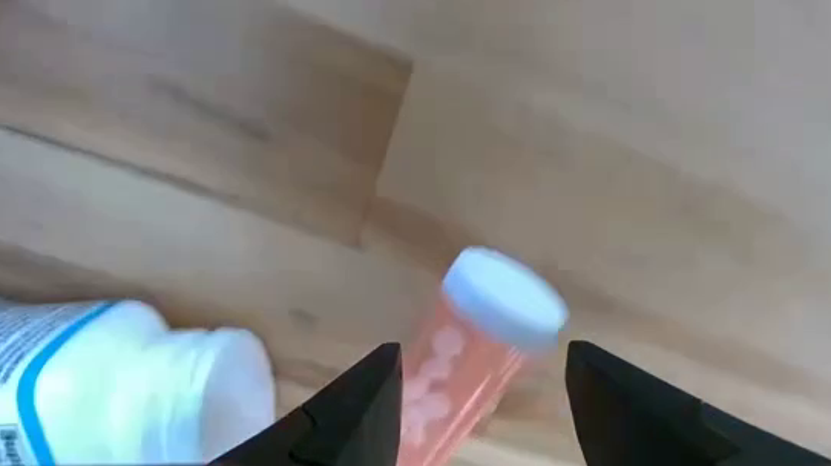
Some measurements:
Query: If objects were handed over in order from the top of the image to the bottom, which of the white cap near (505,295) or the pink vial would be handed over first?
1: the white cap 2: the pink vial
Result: 1
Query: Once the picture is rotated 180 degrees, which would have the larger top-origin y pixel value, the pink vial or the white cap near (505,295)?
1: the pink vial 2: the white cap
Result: 2
